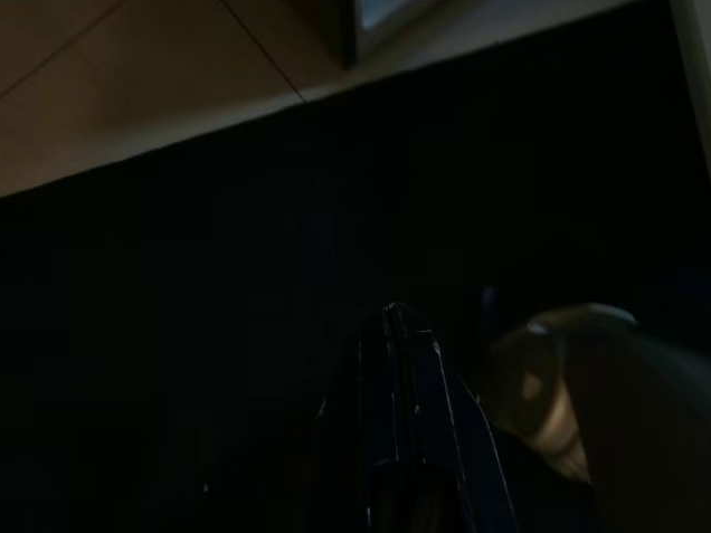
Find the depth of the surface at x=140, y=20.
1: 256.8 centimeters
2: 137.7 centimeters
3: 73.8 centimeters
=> 3
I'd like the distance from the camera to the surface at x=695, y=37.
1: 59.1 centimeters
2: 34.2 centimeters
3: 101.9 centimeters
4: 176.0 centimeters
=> 1
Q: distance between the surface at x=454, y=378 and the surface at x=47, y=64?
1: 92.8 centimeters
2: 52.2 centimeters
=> 1
